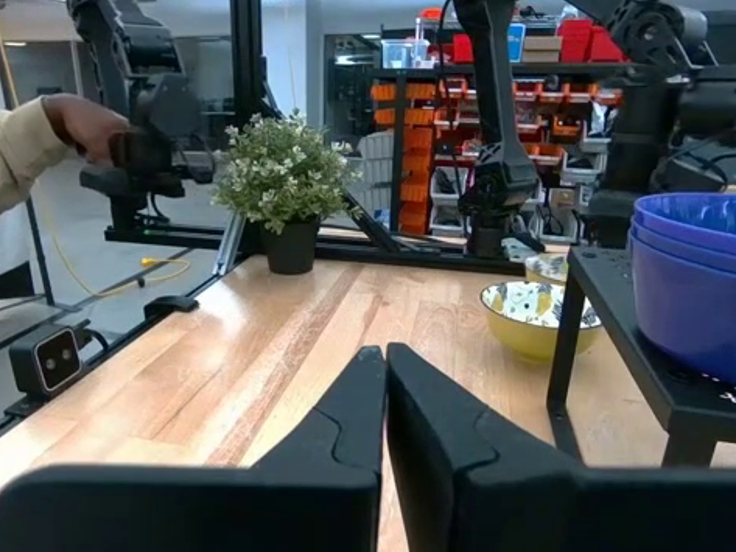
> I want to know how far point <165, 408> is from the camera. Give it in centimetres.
40.6 centimetres.
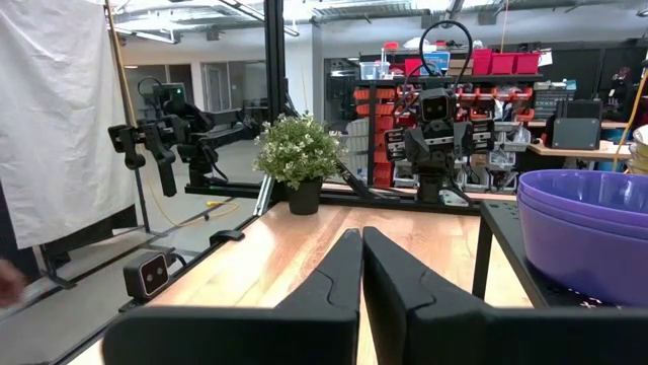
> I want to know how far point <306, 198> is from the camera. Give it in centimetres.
71.9 centimetres.
